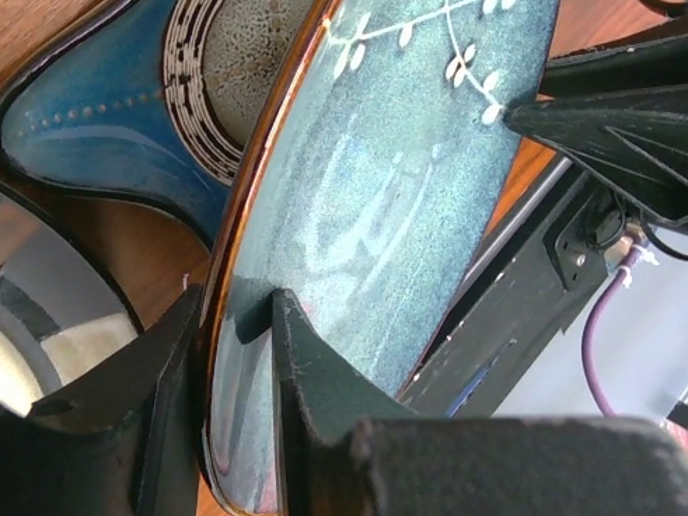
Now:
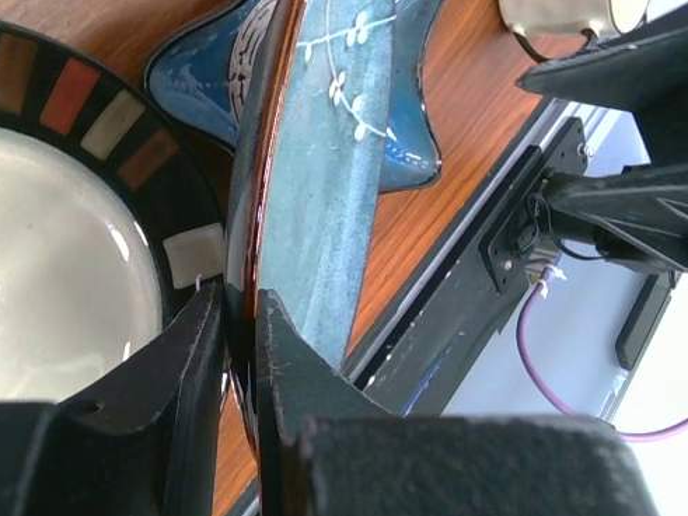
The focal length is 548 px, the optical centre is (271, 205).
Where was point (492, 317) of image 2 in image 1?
[554, 317]
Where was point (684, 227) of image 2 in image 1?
out of view
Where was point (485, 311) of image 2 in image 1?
[546, 312]
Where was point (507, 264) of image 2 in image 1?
[580, 259]
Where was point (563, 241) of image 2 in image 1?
[656, 231]
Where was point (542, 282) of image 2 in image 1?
[626, 269]
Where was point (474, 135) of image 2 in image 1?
hidden
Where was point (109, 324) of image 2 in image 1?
out of view
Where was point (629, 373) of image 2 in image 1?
out of view
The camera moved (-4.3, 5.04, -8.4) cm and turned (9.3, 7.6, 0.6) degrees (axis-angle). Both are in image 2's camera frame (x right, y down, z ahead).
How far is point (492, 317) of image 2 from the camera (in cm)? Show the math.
Same point in image 1: (554, 317)
Lens distortion: small
Without the rotation = (554, 317) rotated by (-9.3, -7.6, -0.6) degrees = (479, 402)
Disparity in y = 402 - 317 = 85 px
Pixels from centre = 402 - 205 = 197 px
Depth = (focal length * move down - pixels from centre * move ahead) / disparity = (548 * 5.04 - 197 * (-8.4)) / 85 = (2761.92 - (-1654.8)) / 85 = 4416.72 / 85 = 52.0 cm
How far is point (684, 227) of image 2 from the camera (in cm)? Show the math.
Same point in image 1: out of view, so can't triangulate
Estimated depth ≈ 23.4 cm
